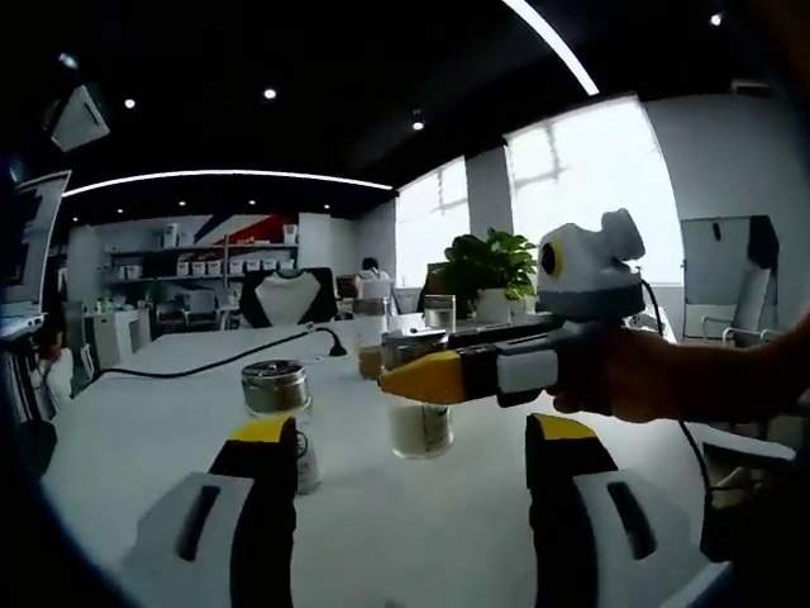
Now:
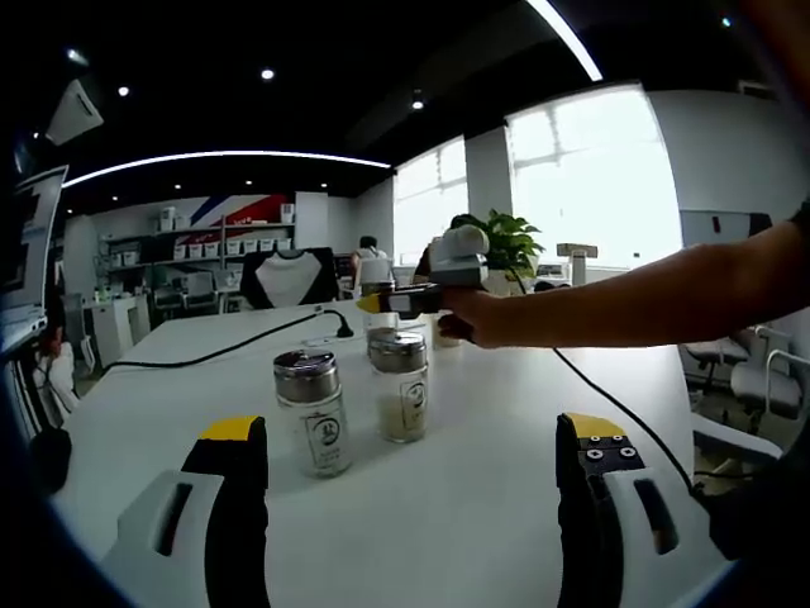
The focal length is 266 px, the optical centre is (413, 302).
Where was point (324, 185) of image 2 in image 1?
[327, 206]
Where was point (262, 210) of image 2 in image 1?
[265, 230]
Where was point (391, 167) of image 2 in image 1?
[393, 189]
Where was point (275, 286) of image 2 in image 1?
[273, 305]
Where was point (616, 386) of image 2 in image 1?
hidden
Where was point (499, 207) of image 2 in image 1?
[497, 225]
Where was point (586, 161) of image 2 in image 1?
[585, 177]
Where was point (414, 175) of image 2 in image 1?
[416, 197]
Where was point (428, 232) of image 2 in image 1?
[429, 254]
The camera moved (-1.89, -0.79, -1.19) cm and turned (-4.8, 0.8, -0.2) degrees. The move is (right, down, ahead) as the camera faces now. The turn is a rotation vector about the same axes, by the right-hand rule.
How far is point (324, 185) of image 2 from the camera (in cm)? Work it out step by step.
Match in image 1: (327, 206)
Lens distortion: too large to triangulate
Depth ≈ 488.3 cm
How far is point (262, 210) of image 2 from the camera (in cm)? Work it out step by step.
Match in image 1: (265, 230)
Lens distortion: too large to triangulate
Depth ≈ 435.0 cm
